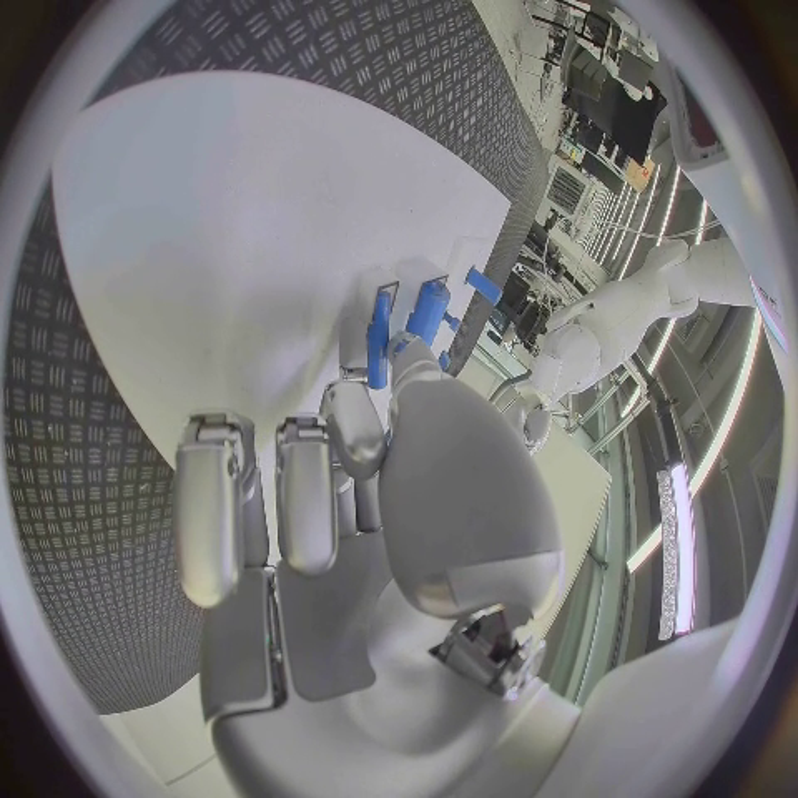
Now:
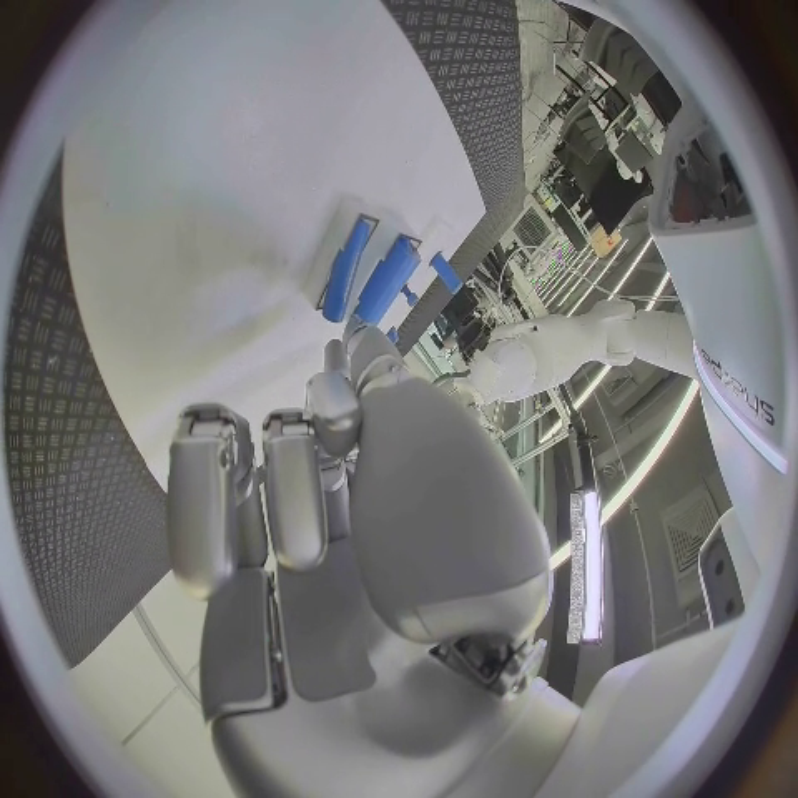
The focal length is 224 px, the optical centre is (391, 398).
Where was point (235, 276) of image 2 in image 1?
[281, 382]
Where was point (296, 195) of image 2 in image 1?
[314, 298]
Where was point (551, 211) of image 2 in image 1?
[579, 163]
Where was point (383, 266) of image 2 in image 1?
[414, 318]
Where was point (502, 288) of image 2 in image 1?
[550, 266]
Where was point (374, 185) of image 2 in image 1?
[385, 248]
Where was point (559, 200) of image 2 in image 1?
[583, 148]
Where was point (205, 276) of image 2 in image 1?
[256, 393]
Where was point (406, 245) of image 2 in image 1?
[432, 288]
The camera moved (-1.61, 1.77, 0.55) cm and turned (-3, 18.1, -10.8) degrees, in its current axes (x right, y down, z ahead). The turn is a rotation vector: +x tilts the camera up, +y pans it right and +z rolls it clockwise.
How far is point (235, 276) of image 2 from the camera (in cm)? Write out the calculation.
Same point in image 1: (281, 382)
Lens distortion: too large to triangulate
Depth by eye ≈ 7.9 cm
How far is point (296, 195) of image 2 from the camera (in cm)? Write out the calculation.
Same point in image 1: (314, 298)
Lens distortion: too large to triangulate
Depth by eye ≈ 7.5 cm
